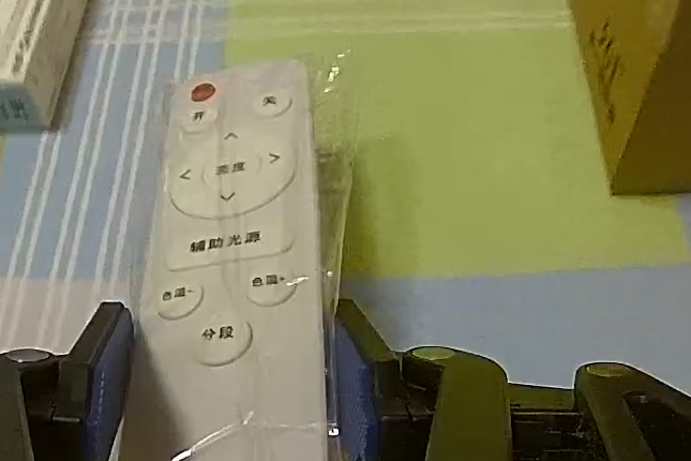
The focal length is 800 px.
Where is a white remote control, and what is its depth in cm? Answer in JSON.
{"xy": [226, 437], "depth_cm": 12.0}
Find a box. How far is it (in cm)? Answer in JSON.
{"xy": [5, 50], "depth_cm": 26.6}
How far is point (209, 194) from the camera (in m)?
0.17
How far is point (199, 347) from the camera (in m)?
0.14
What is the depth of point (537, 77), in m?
0.26
